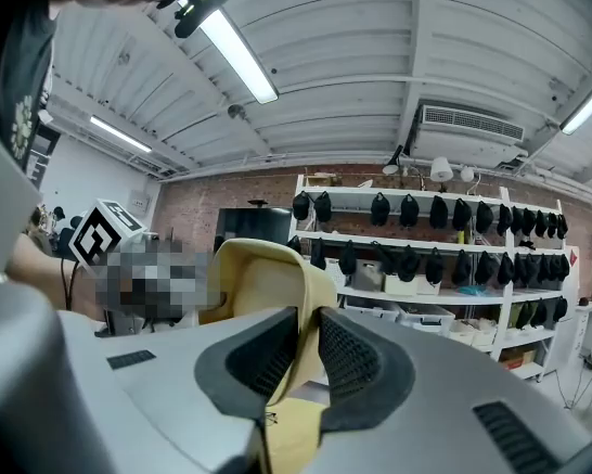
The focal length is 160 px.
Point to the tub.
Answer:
(257, 282)

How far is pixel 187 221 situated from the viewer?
11.023ft

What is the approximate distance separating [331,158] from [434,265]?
1.825m

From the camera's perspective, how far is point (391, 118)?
150.7cm

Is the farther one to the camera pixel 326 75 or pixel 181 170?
pixel 181 170

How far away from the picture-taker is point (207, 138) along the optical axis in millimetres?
2548

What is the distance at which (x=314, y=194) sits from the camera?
1.537 m

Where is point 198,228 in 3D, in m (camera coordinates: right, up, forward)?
(-1.980, 0.160, 3.130)

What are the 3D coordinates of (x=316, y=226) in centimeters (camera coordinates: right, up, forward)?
(26.0, 14.1, 212.0)

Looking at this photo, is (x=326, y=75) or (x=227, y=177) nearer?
(x=326, y=75)

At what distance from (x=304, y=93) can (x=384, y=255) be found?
185.3 centimetres

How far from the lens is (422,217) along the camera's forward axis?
1.617 metres

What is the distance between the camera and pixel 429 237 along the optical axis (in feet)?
5.095

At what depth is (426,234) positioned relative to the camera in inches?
61.92

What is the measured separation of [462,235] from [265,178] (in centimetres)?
277.3

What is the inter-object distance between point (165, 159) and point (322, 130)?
4066 mm

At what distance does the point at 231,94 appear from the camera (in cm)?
154.5

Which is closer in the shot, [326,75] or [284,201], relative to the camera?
[326,75]
